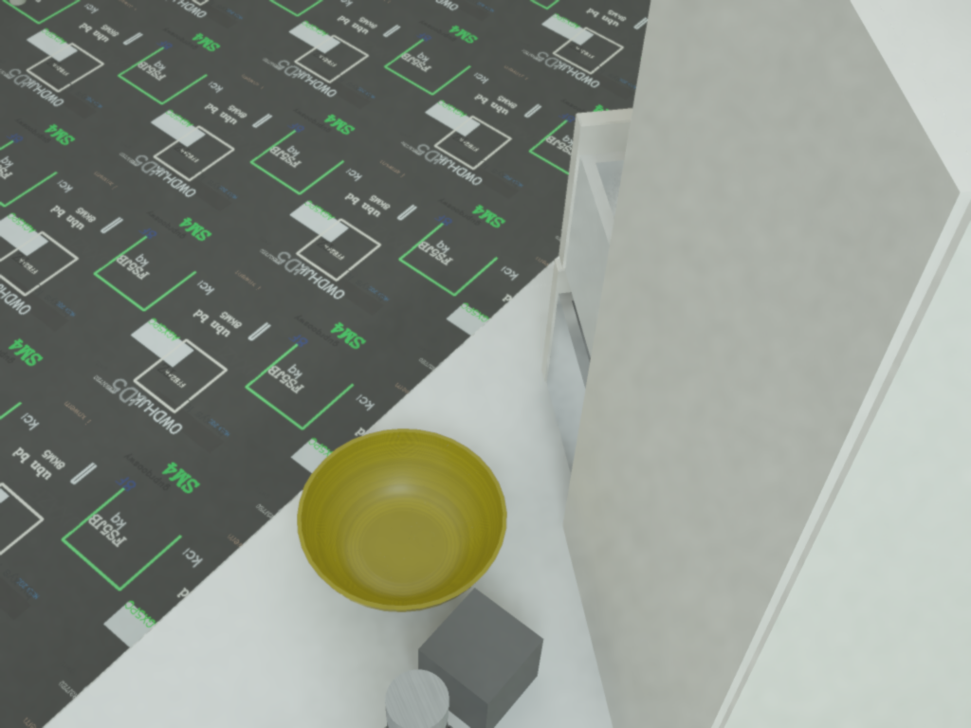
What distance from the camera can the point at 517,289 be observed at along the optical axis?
1868 millimetres

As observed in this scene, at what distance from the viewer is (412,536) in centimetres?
90.6

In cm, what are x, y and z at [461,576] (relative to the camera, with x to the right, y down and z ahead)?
(-1.7, 14.7, 87.4)

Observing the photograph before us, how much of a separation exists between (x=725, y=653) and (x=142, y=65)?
6.025 feet

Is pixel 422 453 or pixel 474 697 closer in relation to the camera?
pixel 474 697

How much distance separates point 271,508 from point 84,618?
0.856 ft

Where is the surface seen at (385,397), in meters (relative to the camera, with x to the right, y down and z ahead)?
(-0.137, 0.046, 1.737)

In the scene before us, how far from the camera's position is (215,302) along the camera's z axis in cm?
183.0

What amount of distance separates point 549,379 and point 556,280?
0.352 feet

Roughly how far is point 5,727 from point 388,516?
0.77 m

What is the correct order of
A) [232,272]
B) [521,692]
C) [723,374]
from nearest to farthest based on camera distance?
[723,374]
[521,692]
[232,272]

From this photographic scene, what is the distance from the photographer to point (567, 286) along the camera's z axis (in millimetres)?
902

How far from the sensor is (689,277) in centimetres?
55.3

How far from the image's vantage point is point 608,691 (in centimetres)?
82.9

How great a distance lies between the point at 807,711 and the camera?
0.60 meters

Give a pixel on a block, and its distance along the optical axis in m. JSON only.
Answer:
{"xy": [482, 660], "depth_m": 0.793}

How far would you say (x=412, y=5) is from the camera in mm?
2275

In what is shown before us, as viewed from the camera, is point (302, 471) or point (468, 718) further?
point (302, 471)
